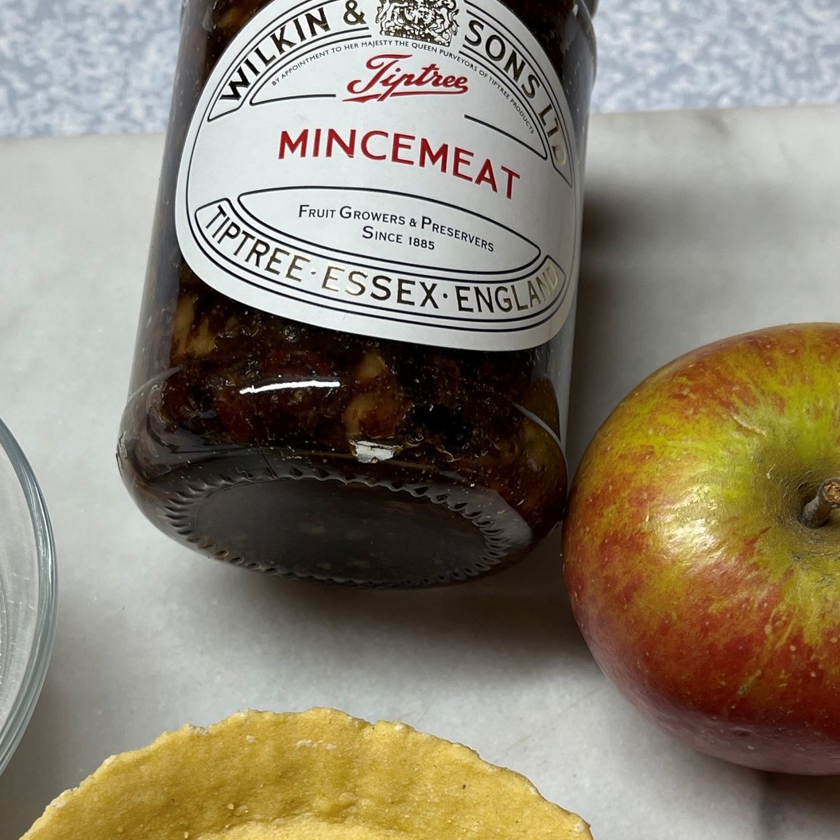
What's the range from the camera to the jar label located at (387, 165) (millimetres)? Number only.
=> 310
